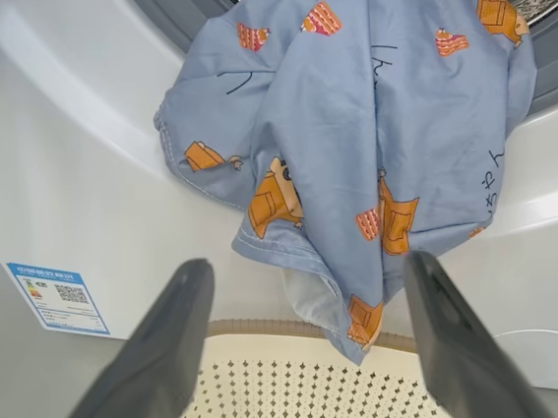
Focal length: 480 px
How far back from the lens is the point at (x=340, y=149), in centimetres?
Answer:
Roughly 26.3 centimetres from the viewpoint.
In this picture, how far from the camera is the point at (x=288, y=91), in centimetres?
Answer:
I'd say 25.3 centimetres.
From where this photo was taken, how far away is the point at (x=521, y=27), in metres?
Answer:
0.268 metres, roughly.
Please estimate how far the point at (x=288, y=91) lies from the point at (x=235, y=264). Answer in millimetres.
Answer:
167 millimetres or so.
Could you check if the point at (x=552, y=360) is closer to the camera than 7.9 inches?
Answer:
No
